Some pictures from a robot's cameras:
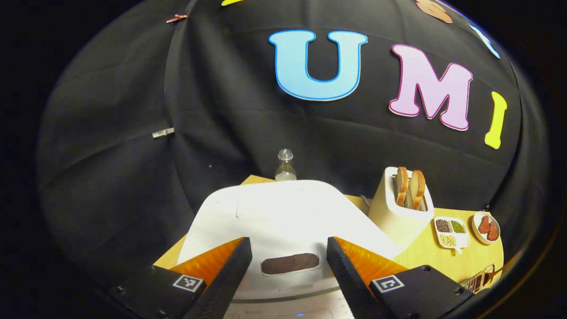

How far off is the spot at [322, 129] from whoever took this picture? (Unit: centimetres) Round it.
55

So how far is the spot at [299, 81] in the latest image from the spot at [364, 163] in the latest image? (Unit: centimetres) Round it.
38

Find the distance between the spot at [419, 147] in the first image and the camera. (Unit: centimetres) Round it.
46

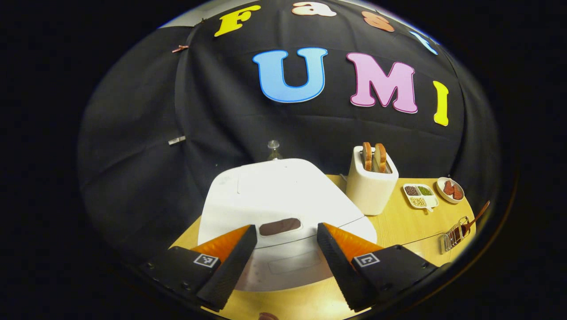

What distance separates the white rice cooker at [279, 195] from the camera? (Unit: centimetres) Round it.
24

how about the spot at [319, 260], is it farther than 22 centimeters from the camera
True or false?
False

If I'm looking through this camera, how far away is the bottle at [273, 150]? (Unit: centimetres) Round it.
48

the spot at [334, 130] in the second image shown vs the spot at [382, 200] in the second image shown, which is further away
spot at [334, 130] in the second image shown

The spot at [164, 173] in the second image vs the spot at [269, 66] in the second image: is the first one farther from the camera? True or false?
True

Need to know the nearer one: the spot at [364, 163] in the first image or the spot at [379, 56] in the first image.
spot at [379, 56] in the first image

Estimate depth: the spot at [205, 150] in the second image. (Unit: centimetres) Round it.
73

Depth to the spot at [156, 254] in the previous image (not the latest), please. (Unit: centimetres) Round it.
58

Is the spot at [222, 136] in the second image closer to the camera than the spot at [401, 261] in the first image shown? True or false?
False

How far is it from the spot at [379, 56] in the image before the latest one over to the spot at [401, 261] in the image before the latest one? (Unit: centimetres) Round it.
67

